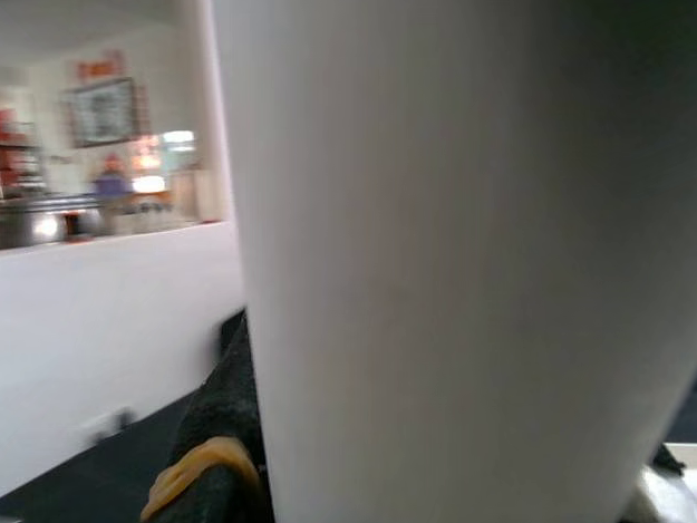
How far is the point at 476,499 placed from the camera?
0.062m

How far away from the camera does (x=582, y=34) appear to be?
0.041 metres

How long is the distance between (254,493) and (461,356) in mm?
40

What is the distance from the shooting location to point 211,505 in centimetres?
6.1

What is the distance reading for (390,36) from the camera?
0.144 ft

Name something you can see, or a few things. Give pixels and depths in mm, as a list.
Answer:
- leg [457, 251]: 49 mm

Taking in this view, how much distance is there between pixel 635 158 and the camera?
45 millimetres

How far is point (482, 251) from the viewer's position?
49mm

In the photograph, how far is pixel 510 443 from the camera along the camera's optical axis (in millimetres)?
58

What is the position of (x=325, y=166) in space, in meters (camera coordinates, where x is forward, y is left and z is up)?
(0.050, 0.003, 0.011)

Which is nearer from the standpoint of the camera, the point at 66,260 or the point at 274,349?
the point at 274,349

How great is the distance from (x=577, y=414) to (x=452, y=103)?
0.041 metres

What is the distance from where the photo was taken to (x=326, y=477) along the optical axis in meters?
0.066

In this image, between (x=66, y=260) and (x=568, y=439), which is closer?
(x=568, y=439)

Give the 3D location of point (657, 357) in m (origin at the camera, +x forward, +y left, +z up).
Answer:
(0.055, -0.038, -0.012)

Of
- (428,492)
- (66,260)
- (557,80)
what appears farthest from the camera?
(66,260)
